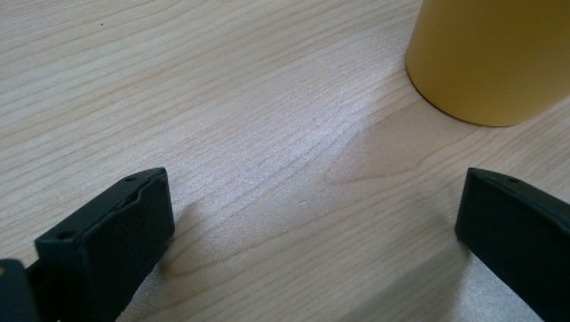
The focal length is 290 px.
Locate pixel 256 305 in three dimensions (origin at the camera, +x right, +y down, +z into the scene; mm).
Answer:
(-9, 43, 86)

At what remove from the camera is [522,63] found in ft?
0.275

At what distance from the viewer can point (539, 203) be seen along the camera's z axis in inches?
2.45

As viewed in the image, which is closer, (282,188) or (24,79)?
(282,188)

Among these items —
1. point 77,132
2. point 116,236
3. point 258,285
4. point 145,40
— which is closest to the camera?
point 116,236

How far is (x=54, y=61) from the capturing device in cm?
13.0

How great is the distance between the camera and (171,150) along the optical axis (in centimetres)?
11.0

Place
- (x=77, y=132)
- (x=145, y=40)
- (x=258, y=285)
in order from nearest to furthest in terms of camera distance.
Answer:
(x=258, y=285) → (x=77, y=132) → (x=145, y=40)

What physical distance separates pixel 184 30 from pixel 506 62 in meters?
0.130

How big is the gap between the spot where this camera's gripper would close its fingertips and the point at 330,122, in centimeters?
2.4

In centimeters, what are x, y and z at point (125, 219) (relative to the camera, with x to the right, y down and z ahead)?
(-3.5, 1.3, 6.5)

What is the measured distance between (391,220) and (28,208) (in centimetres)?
12.4

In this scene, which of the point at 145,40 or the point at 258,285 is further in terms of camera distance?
the point at 145,40

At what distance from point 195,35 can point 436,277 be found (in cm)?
13.9

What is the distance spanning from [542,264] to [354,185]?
5.3cm

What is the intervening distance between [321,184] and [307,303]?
0.127 feet

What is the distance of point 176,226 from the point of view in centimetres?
9.7

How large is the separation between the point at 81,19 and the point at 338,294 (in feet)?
0.555

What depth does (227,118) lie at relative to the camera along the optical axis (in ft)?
0.380

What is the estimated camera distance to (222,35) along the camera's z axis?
0.137m

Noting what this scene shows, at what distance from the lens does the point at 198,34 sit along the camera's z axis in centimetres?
13.7

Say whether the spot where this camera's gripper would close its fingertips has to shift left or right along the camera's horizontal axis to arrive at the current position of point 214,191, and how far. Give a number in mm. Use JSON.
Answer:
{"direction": "left", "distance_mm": 34}

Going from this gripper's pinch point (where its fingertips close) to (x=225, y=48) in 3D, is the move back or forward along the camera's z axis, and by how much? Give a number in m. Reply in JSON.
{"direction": "forward", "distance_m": 0.020}

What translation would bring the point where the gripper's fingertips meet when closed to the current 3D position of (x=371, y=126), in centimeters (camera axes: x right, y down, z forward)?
(2.4, -2.1, 0.1)

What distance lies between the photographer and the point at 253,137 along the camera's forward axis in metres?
0.112

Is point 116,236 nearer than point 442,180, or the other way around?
point 116,236

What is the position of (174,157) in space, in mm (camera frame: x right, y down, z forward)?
(-41, -1, 108)
